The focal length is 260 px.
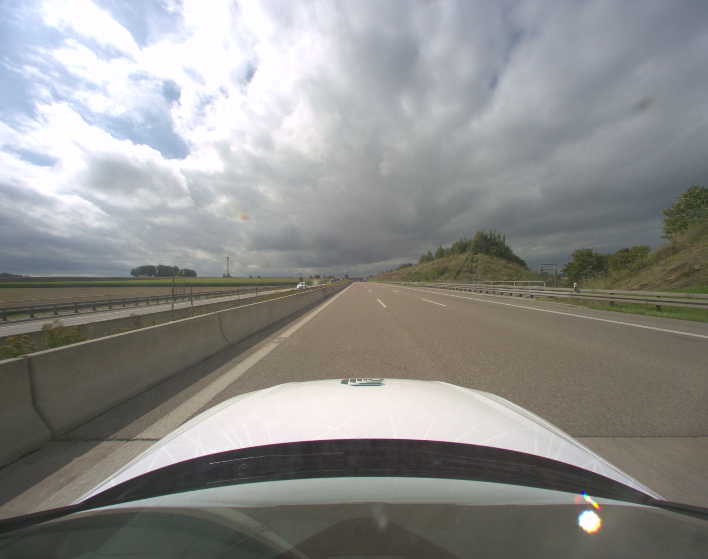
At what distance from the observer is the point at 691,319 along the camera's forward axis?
941 centimetres

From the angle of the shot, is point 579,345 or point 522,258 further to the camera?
point 522,258

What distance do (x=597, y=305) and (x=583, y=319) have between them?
5310 millimetres

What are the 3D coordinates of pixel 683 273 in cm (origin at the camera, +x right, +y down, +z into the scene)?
(1771, -24, 1445)

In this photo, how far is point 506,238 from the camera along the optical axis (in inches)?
2449

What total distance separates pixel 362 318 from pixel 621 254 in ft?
80.0

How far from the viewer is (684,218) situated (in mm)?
24313

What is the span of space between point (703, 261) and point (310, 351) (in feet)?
71.2

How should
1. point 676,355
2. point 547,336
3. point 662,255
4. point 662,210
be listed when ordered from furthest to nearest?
1. point 662,210
2. point 662,255
3. point 547,336
4. point 676,355

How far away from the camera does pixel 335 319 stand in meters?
10.4

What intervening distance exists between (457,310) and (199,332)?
439 inches

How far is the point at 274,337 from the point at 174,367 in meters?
2.89

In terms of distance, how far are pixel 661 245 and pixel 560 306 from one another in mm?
11216

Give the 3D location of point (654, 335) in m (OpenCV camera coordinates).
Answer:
(7.79, 1.50, 6.98)

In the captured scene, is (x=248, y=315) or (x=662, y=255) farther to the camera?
(x=662, y=255)

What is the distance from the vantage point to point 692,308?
11.7 metres

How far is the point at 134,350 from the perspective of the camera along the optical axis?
12.4ft

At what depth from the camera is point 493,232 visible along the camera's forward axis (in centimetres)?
6521

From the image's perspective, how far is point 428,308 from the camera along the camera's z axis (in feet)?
46.8

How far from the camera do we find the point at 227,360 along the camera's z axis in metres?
5.05

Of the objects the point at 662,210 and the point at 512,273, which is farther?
the point at 512,273

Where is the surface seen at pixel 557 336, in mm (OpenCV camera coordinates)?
(5250, 1523, 7017)

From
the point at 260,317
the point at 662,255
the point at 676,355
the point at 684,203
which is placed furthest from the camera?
the point at 684,203
